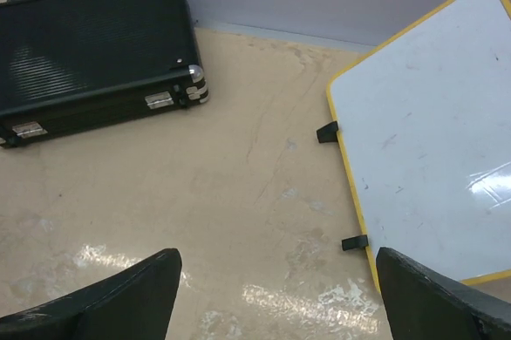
1. What lateral offset separates the whiteboard seen at (443, 113) from the gripper's fingertips (mm)?
Right 172 mm
2. If we only count the gripper's forward direction, how far is the whiteboard seen at (443, 113) from the fingertips (mm)?
Approximately 229 mm
3. For alignment with the case seen at (83, 64), what lateral step should the arm take (mm)?
Left 254 mm
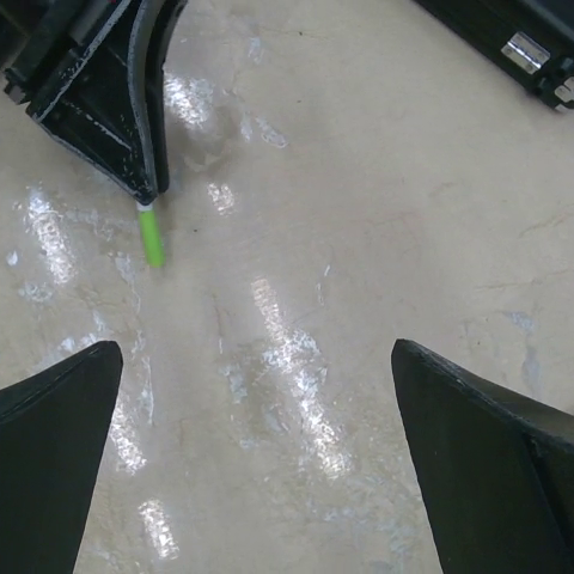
4. What lateral offset separates the black case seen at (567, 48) from the gripper's fingertips (mm)?
Right 229 mm
5. If we only count the gripper's forward direction, how far is the black case from the fingertips (mm)?
Approximately 278 mm
